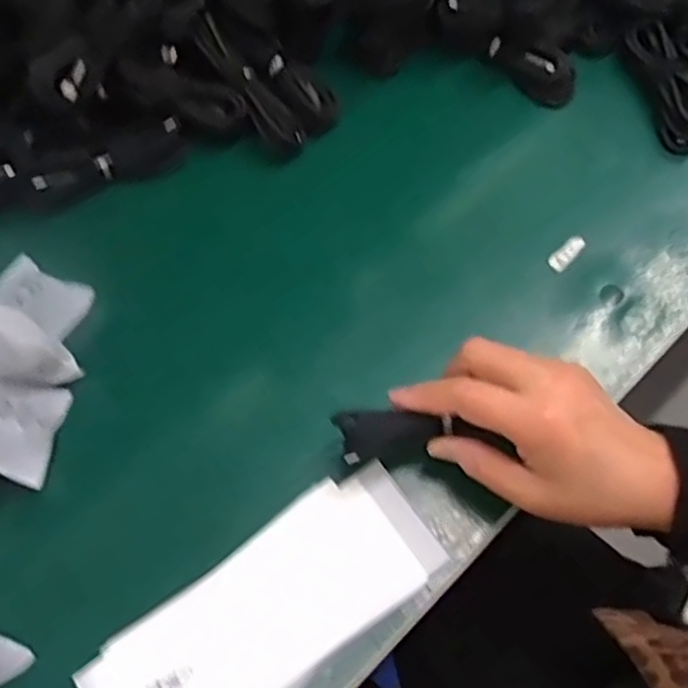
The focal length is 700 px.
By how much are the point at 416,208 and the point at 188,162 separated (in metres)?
0.166

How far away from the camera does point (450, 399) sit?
356mm

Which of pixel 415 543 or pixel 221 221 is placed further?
pixel 221 221

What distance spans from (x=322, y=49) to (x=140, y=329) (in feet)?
0.791

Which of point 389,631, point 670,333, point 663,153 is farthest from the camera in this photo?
point 663,153

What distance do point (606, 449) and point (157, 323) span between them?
33.1cm

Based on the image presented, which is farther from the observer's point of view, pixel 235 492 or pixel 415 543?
pixel 235 492

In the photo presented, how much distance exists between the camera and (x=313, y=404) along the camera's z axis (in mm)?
541

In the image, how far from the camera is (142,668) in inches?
14.58

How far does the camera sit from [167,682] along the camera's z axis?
36.8 cm

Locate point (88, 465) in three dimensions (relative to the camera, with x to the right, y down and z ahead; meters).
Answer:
(-0.175, 0.084, 0.483)

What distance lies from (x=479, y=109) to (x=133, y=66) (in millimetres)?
245

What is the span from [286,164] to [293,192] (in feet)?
0.080

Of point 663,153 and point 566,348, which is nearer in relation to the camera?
point 566,348

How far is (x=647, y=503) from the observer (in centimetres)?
33.7

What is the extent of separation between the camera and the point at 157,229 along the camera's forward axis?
515 millimetres

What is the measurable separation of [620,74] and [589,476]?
335 mm

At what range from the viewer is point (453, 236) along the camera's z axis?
498 mm

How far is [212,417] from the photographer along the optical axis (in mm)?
530

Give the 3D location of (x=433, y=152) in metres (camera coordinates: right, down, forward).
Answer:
(0.064, -0.136, 0.501)

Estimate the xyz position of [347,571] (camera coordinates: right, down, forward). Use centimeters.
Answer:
(0.2, 12.9, 39.5)

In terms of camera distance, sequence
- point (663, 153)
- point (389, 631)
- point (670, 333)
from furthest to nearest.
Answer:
point (663, 153)
point (670, 333)
point (389, 631)

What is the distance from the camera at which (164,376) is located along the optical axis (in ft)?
1.714
